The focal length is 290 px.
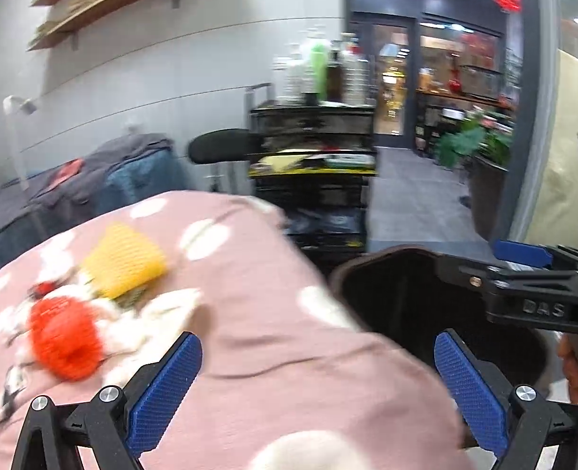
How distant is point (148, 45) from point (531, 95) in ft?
6.15

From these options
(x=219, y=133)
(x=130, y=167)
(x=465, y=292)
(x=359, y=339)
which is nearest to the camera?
(x=359, y=339)

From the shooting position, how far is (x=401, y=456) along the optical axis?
5.11 inches

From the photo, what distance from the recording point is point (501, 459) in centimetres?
3.6

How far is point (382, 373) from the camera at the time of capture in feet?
0.61

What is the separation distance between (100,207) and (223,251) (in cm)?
67.3

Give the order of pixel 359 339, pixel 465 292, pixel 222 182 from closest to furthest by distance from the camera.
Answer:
pixel 359 339 → pixel 465 292 → pixel 222 182

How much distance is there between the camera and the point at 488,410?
56 mm

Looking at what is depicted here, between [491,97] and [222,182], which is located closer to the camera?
[222,182]

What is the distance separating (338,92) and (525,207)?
1227mm

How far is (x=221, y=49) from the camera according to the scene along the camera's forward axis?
106.1 centimetres

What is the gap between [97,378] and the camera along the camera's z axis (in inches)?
8.77

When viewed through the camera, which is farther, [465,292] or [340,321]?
[465,292]

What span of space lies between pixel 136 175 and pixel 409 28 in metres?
4.25

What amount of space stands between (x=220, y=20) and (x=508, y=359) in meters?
1.45

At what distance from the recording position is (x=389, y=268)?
42.9cm

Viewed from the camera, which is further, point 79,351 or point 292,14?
point 292,14

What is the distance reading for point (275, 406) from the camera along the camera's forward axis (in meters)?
0.17

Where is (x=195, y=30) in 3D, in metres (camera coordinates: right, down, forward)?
(-0.440, -0.908, 1.016)

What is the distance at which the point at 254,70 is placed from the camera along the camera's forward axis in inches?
43.37

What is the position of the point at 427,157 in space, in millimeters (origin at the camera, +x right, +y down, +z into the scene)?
(1927, -1118, 3674)

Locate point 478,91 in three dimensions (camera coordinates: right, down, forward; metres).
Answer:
(2.769, -2.237, 3.326)

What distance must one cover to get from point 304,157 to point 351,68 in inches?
12.21
